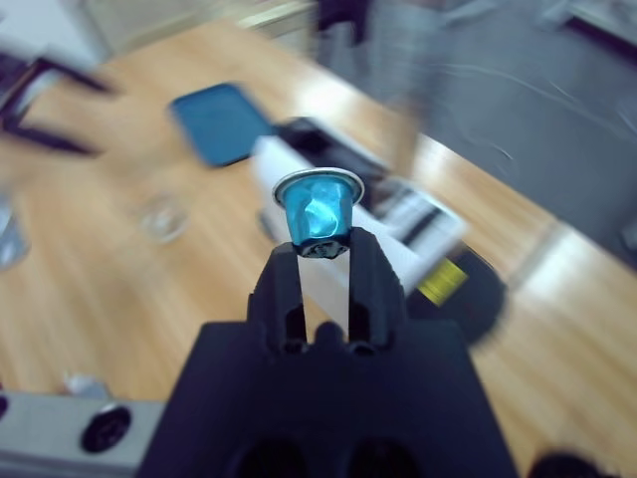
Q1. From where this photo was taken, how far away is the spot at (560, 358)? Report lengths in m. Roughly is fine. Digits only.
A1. 0.40

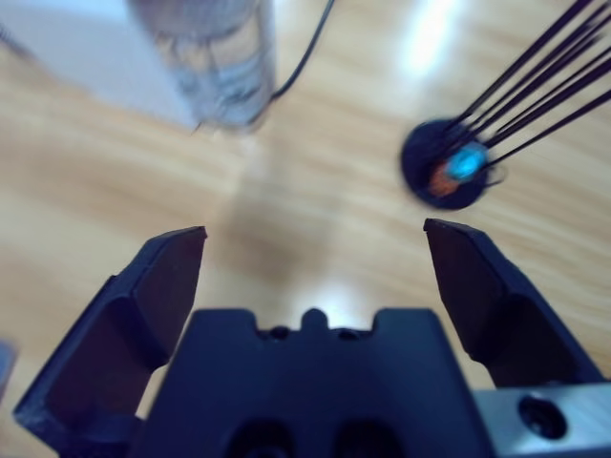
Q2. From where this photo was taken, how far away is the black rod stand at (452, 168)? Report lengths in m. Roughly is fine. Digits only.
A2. 0.27

